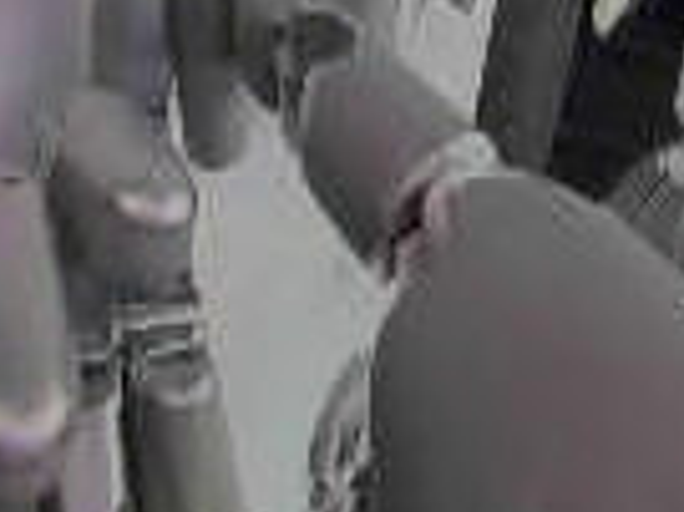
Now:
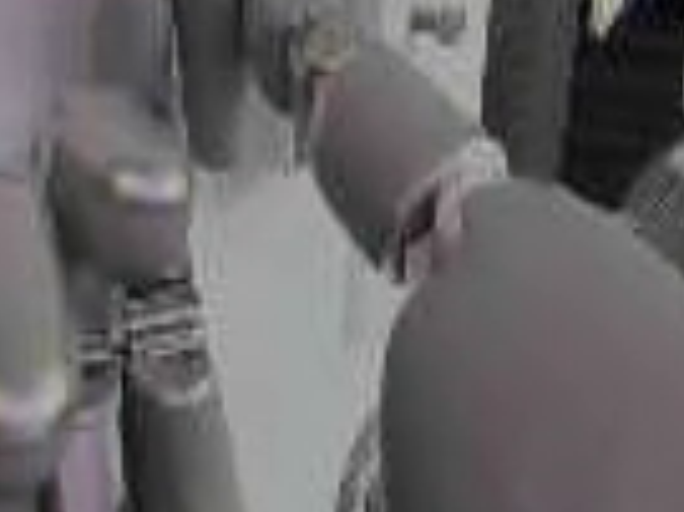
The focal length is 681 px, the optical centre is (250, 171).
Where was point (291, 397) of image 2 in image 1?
[281, 328]
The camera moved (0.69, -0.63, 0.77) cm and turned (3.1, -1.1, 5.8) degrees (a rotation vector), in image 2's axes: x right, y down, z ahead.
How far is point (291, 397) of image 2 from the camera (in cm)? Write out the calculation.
Match in image 1: (281, 328)
Lens distortion: too large to triangulate
Depth: about 23.8 cm
